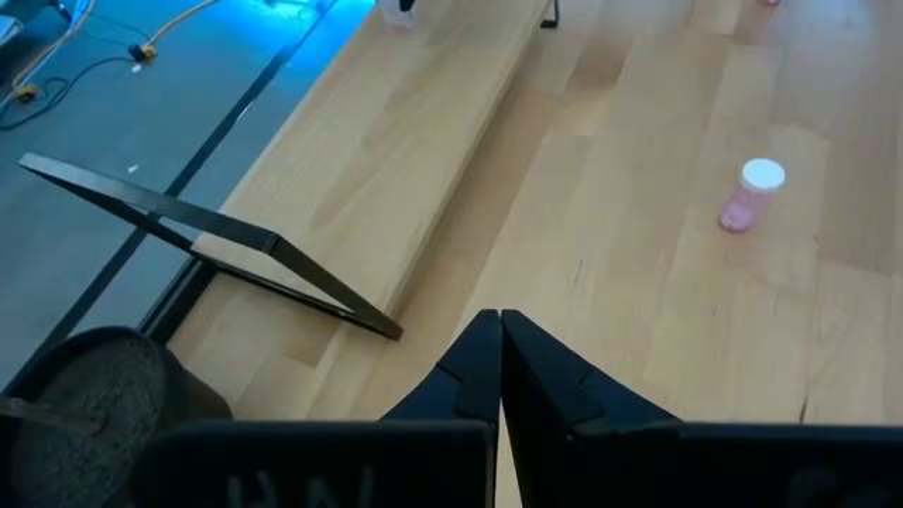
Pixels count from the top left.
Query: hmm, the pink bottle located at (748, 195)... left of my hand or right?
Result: Right.
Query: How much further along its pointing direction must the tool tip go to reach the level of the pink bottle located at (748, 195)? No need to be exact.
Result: 228 millimetres.
